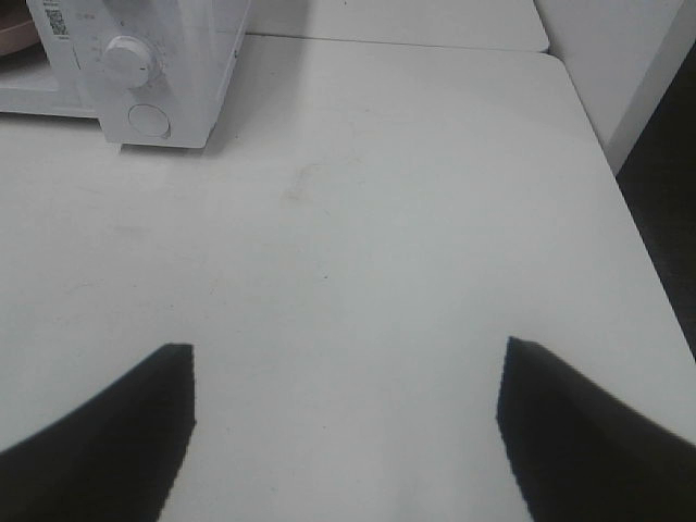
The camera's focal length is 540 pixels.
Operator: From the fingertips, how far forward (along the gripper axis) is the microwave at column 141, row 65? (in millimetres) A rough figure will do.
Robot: 355
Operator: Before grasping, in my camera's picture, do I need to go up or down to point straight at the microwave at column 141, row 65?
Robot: up
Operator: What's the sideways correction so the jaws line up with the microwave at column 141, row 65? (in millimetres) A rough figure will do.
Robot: left: 155
